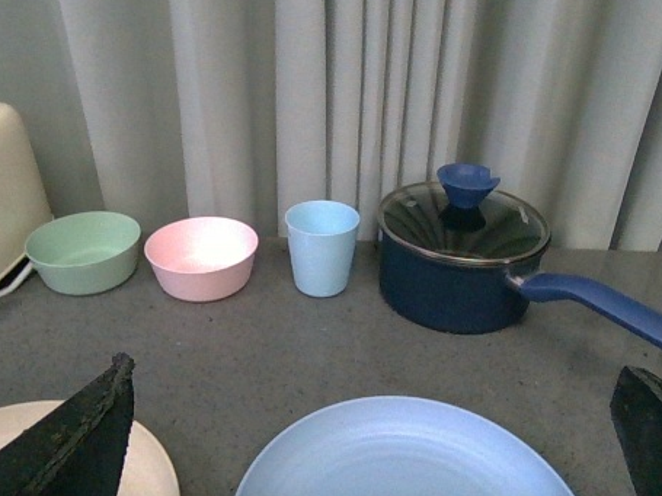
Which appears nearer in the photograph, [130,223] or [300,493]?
[300,493]

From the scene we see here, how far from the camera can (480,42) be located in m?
0.611

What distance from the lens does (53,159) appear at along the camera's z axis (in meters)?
0.693

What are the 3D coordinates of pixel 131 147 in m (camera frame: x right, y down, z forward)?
(-0.231, -0.117, 0.668)

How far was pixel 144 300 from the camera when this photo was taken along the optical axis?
58.4cm

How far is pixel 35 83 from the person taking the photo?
0.646 metres

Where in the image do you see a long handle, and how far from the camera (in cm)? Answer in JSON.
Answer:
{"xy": [619, 320], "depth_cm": 44.7}

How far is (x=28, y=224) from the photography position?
2.079 ft

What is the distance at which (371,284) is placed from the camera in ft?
2.047

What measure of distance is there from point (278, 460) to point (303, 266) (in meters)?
0.232

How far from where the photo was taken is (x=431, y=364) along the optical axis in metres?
0.519

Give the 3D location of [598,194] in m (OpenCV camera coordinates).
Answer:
(0.307, -0.062, 0.669)

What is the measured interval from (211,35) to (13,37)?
22.8 cm

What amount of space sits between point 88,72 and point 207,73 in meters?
0.128

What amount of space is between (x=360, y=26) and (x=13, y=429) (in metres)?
0.466

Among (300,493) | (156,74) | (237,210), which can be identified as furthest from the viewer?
(237,210)

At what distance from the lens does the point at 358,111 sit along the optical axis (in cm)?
62.6

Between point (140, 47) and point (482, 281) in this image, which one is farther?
point (140, 47)
